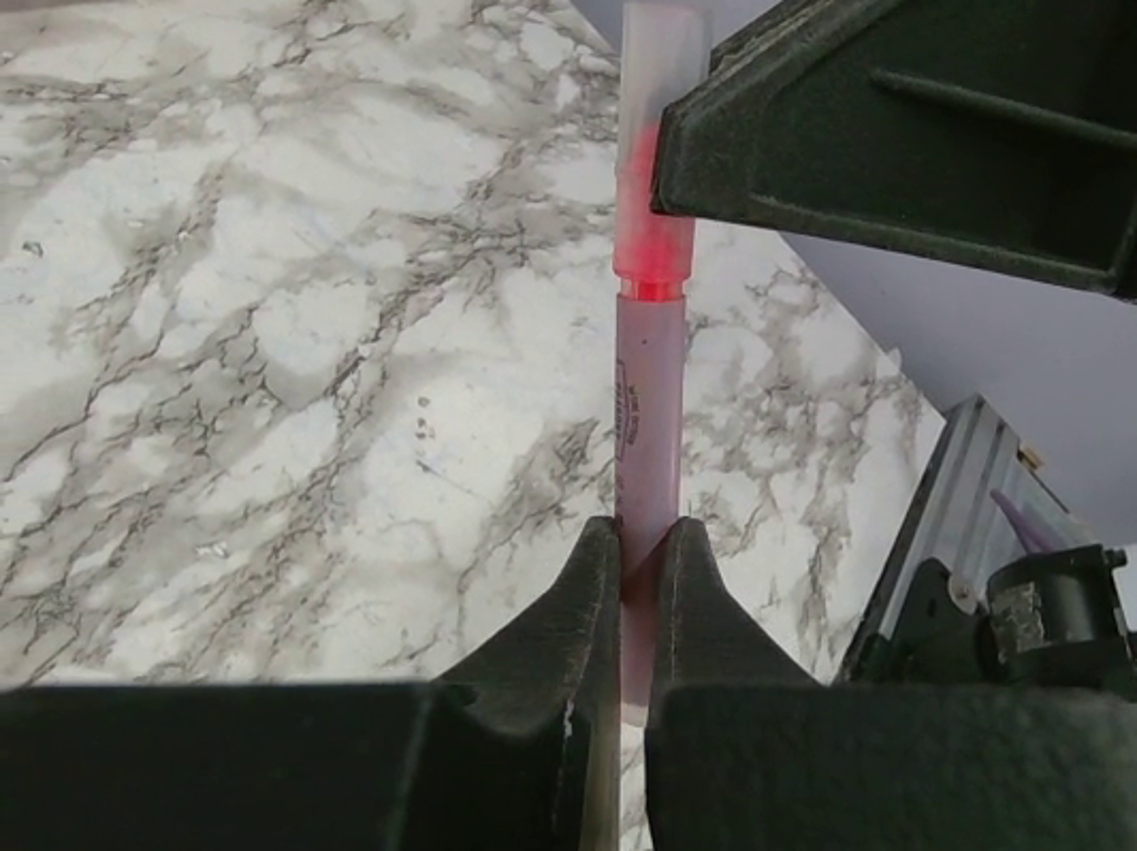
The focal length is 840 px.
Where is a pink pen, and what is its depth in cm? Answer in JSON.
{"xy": [666, 47], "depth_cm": 11.6}
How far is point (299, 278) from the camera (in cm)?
40.4
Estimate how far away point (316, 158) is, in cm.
44.4
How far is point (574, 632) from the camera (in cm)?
9.4
